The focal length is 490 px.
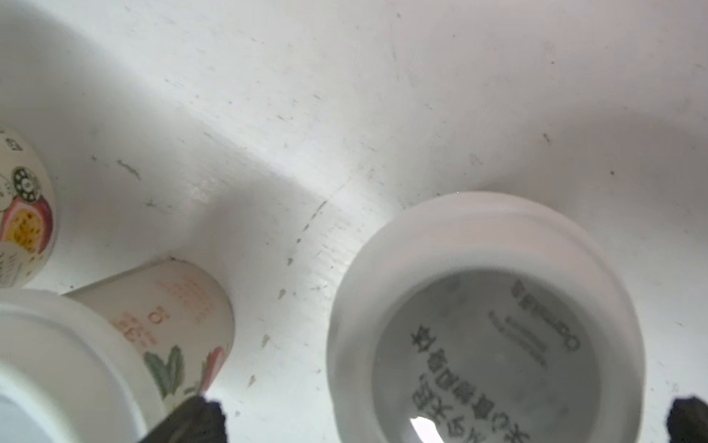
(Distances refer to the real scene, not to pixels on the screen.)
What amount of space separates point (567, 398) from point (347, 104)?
0.108 metres

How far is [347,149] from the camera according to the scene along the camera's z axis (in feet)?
0.564

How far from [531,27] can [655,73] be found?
0.045 m

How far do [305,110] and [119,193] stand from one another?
75mm

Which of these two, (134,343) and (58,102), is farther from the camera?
(58,102)

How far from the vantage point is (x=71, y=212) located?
198 millimetres

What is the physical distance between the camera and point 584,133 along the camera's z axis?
155 millimetres

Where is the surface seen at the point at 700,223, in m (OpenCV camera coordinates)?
(0.121, 0.001, 0.155)

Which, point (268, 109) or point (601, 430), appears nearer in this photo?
point (601, 430)

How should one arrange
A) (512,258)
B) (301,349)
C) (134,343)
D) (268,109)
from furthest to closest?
(301,349)
(268,109)
(134,343)
(512,258)

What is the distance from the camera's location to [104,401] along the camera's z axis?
4.89 inches

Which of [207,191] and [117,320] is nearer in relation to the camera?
[117,320]

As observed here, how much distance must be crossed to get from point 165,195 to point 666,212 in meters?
0.179

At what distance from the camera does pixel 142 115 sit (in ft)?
0.600

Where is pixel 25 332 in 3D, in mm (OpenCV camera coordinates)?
(-71, 21, 124)

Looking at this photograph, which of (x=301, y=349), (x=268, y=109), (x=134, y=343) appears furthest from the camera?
(x=301, y=349)

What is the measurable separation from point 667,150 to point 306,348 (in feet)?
0.480

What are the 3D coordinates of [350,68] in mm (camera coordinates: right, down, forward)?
(0, -50, 165)

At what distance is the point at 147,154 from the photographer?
0.186m

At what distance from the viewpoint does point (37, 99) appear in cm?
18.9

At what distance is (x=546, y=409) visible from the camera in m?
0.108

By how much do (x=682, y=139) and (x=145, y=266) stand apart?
0.192m

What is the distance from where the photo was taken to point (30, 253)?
0.616 ft
